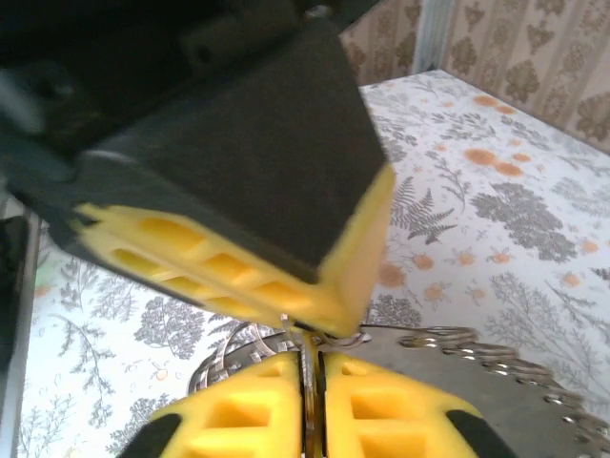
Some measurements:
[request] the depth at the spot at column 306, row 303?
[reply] 7.3 cm.
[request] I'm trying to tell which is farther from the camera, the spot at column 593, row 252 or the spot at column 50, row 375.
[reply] The spot at column 593, row 252.
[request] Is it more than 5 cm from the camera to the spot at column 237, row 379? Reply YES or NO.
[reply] YES.
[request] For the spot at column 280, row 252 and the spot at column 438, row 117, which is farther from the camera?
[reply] The spot at column 438, row 117.
